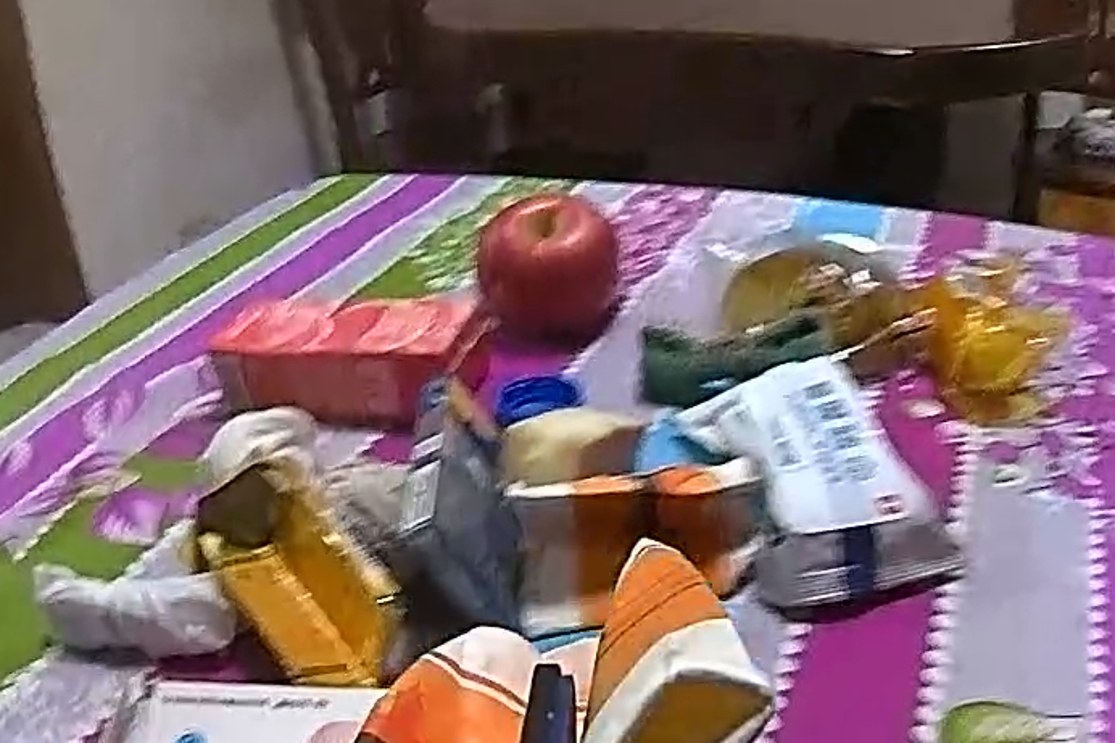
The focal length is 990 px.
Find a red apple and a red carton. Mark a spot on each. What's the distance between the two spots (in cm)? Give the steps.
Red apple: pixel (550, 247), depth ≈ 49.0 cm
Red carton: pixel (363, 365), depth ≈ 43.8 cm
Difference in the image plane ≈ 10.3 cm
Depth difference = 49.0 - 43.8 = 5.2 cm
Straight-line distance = √(difference in the image plane² + depth difference²) = √(10.3² + 5.2²) = 11.5 cm
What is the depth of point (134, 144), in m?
1.657
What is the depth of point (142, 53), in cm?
163.4
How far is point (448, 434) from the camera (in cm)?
35.5
